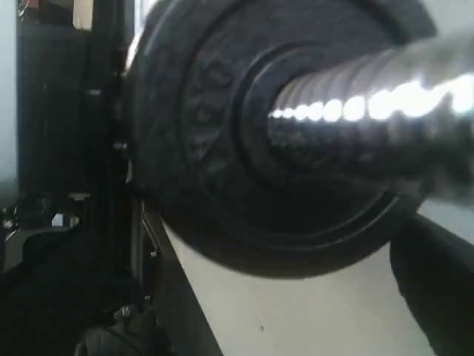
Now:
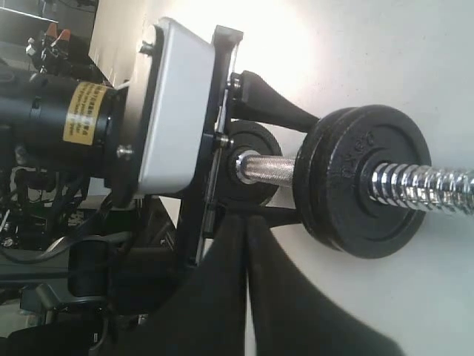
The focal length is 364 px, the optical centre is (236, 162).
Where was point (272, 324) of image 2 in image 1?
on the gripper
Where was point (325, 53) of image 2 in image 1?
out of view
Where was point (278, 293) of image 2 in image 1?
on the gripper
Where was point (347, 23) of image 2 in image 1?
out of view
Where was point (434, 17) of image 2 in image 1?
out of view
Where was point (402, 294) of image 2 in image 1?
hidden
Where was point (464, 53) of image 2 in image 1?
out of view
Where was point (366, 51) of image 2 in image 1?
out of view
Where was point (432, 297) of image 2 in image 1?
out of view
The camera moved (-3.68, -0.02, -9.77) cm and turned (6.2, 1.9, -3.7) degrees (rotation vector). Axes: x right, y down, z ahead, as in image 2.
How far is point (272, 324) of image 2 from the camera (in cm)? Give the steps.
Same point in image 1: it moves with the camera, so can't triangulate
Depth by eye ~ 6.9 cm
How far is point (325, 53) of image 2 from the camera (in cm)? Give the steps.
Same point in image 1: out of view, so can't triangulate
Depth by eye ~ 36.0 cm
